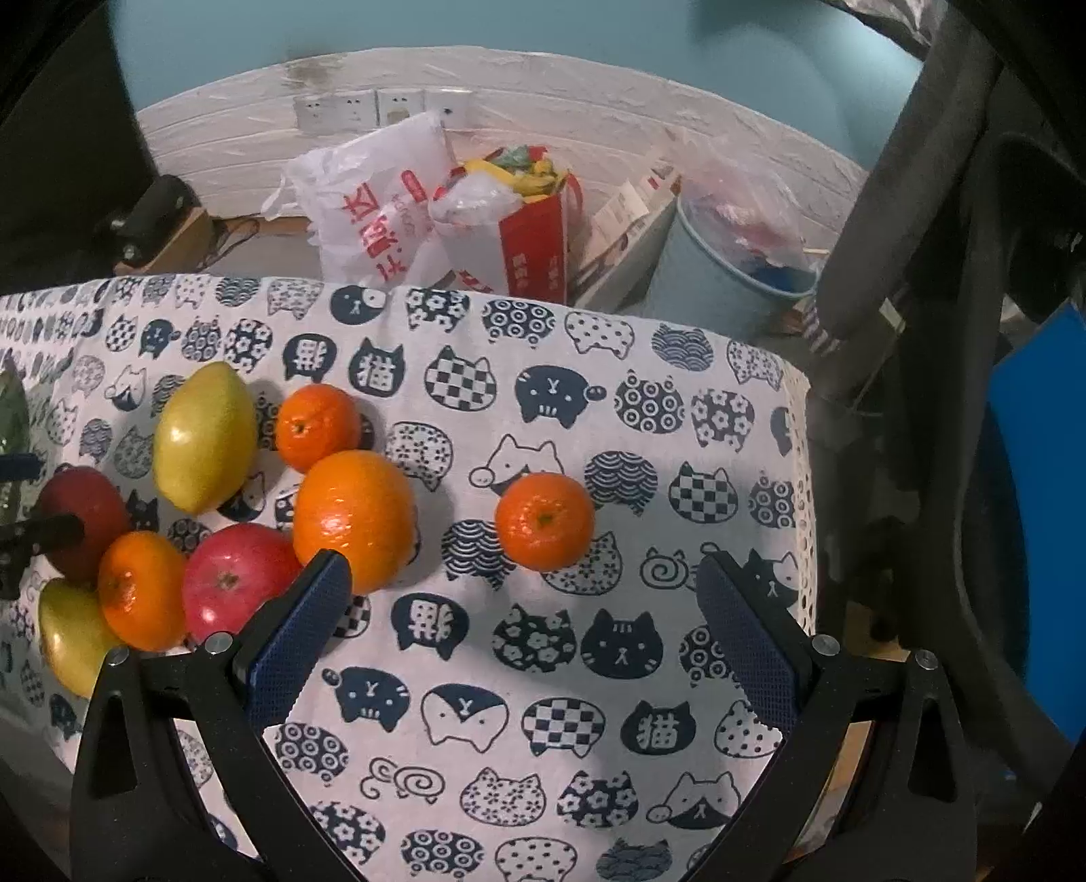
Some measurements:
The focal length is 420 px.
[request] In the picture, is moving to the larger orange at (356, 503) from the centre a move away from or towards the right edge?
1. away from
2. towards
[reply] 1.
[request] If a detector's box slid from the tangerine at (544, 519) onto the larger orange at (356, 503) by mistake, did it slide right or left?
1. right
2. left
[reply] 2.
